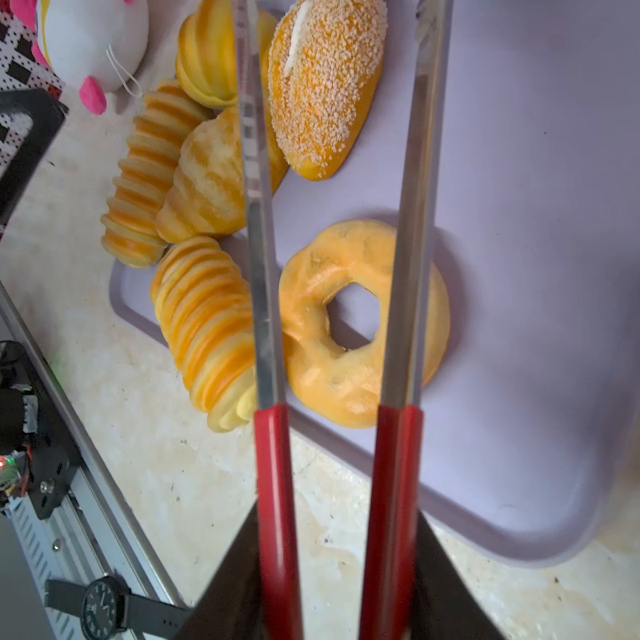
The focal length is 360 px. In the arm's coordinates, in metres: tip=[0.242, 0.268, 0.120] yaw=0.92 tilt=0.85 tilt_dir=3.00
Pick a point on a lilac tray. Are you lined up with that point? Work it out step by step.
Lilac tray: pixel (598, 94)
Going straight down, the gripper lands at: (428, 464)
Error right in the image ≈ 0.095 m
Error up in the image ≈ 0.161 m
Image right, in the arm's axes = (cos(yaw), sin(yaw)) = (cos(0.92), sin(0.92)) = (0.606, 0.796)
Image up, in the arm's axes = (-sin(yaw), cos(yaw)) = (-0.796, 0.606)
Move = error right * image right + error up * image up = 0.095 * (0.606, 0.796) + 0.161 * (-0.796, 0.606) = (-0.071, 0.173) m
Target = tip + move = (0.242, 0.268) + (-0.071, 0.173) = (0.171, 0.441) m
Length of the move = sqrt((-0.071)^2 + 0.173^2) = 0.187 m
Lined up (within 0.02 m)? 0.187 >= 0.02, so no
